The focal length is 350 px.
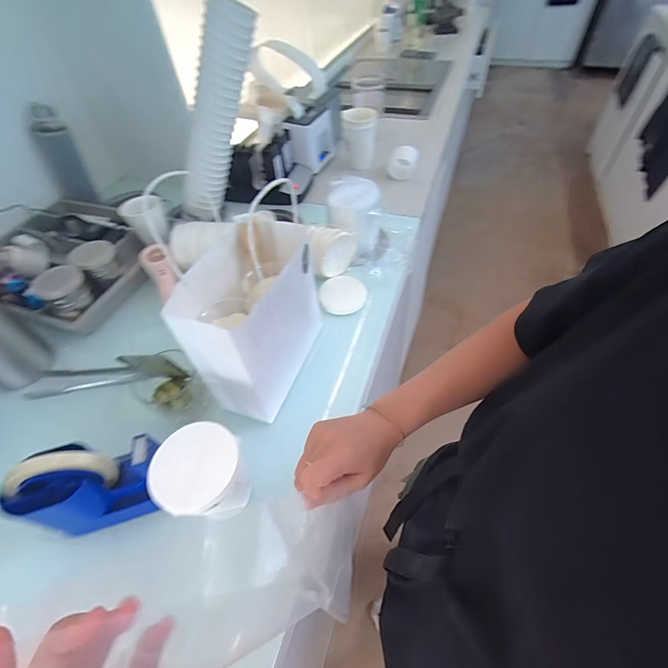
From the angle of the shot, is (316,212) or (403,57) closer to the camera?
(316,212)

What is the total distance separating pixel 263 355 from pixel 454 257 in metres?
1.394

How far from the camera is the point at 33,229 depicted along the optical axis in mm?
752

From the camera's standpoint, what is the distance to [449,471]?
0.399m

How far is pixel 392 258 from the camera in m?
0.616

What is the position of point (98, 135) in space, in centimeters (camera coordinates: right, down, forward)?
(-56.7, -47.9, 86.0)

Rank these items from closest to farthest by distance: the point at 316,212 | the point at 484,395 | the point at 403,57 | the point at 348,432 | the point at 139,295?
the point at 348,432
the point at 484,395
the point at 139,295
the point at 316,212
the point at 403,57

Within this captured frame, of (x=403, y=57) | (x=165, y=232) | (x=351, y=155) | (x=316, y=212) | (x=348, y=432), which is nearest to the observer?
(x=348, y=432)

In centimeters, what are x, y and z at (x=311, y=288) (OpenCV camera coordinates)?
(-3.1, -6.4, 49.1)

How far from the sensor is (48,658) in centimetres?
14.9

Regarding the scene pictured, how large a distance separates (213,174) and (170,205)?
11.1 centimetres

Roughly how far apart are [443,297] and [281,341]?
3.948 ft

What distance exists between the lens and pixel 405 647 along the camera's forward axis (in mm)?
391

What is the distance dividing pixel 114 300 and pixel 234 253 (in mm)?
310

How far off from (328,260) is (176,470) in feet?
1.318

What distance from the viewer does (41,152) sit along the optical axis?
0.778 meters

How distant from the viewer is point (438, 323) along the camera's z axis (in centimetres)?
150.1

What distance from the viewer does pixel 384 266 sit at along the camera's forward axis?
2.050 ft

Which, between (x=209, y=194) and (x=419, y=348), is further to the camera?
(x=419, y=348)

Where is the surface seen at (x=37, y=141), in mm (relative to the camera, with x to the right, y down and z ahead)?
(-626, -408, 757)

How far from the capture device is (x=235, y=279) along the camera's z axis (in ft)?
1.522

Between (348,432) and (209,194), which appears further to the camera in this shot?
(209,194)

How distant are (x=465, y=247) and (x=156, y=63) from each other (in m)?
1.358
